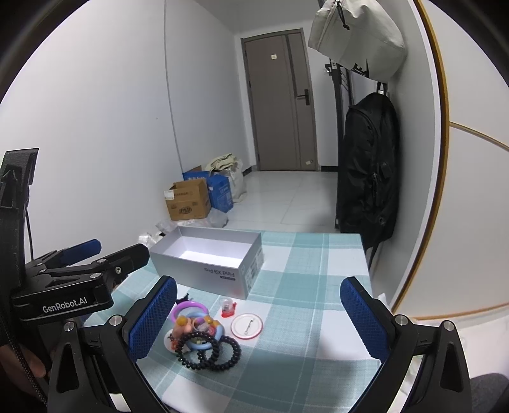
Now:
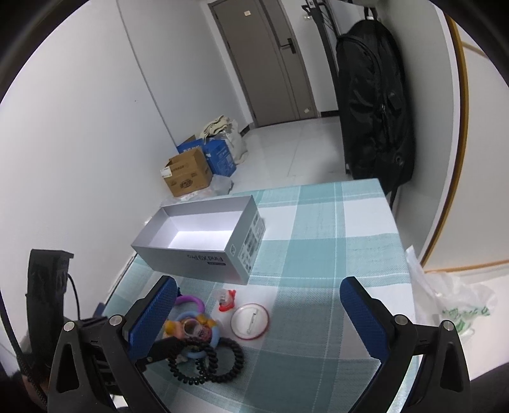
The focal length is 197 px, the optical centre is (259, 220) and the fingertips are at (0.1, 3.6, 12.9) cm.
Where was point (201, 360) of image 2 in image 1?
[203, 351]
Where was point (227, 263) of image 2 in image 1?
[237, 279]
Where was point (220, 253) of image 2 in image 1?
[234, 270]
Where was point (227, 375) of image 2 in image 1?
[225, 364]
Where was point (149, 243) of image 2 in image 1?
[163, 252]
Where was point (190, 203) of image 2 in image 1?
[202, 228]
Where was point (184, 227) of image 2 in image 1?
[193, 248]
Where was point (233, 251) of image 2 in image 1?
[243, 270]
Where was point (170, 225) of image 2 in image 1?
[181, 243]
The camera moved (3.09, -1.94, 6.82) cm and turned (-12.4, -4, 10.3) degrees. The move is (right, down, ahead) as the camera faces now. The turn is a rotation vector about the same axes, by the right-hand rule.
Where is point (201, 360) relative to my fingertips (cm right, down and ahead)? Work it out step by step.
Match in image 1: (203, 351)
Lens distortion: large, but it has little effect on this depth
Without the rotation = (203, 351) rotated by (12.4, 4, -10.3) degrees = (241, 301)
Shift in y = 301 - 360 = -59 px
Pixels from centre = 301 - 220 = 81 px
Depth = (focal length · move down - pixels from centre · move ahead) / shift = (197 · (-1.94) - 81 · 6.82) / (-59) = (-382.18 - 552.42) / (-59) = -934.6 / (-59) = 15.8 cm
Right of the camera ≈ -5.9 cm
Down from the camera ≈ 14.4 cm
Offset = (right, down, depth) - fingertips = (-5.9, 14.4, 15.8) - (0.1, 3.6, 12.9) = (-6.0, 10.8, 2.9) cm
Between the fingers? no
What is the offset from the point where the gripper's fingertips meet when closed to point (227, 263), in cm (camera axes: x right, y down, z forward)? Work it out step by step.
Match in image 1: (237, 279)
Lens distortion: small
Without the rotation = (237, 279) rotated by (12.4, 4, -10.3) degrees = (258, 236)
Shift in x = 258 - 227 = 31 px
Pixels from centre = 258 - 259 = -1 px
Depth = (focal length · move right - pixels from centre · move ahead) / shift = (197 · 3.09 - (-1) · 6.82) / 31 = (608.73 - (-6.82)) / 31 = 615.55 / 31 = 19.9 cm
Right of the camera ≈ -3.3 cm
Down from the camera ≈ 4.5 cm
Offset = (right, down, depth) - fingertips = (-3.3, 4.5, 19.9) - (0.1, 3.6, 12.9) = (-3.4, 0.9, 7.0) cm
Between the fingers? no
